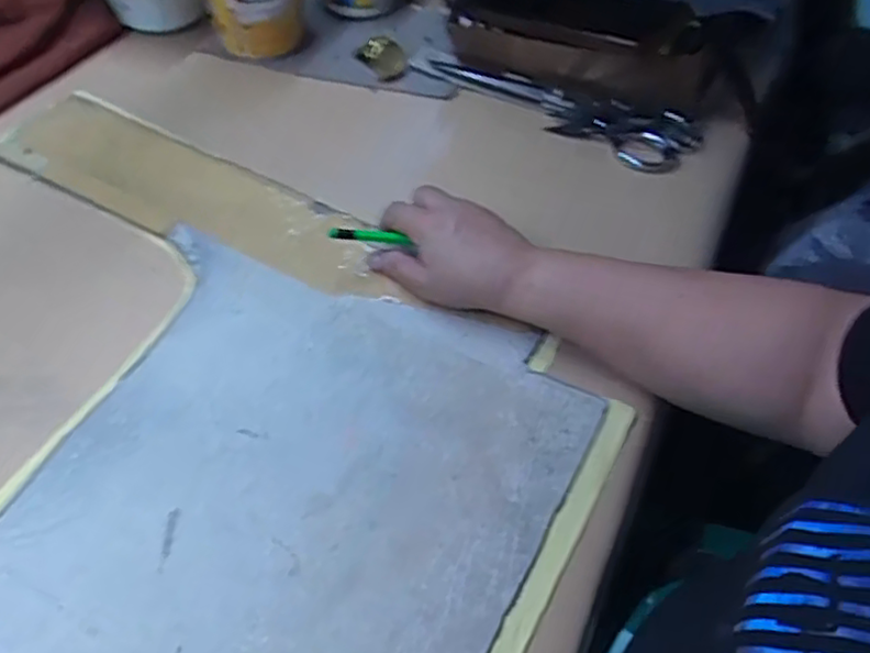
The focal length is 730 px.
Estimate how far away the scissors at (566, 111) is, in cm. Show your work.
Edges: (412, 69), (702, 140)
True size parallel to the image plane ≈ 25.4 cm
Size in the image = √((702 − 412)² + (140 − 69)²) = 299 px
Depth = focal length × true size / size in the image = 730 × 25.4 / 299 = 62.0 cm
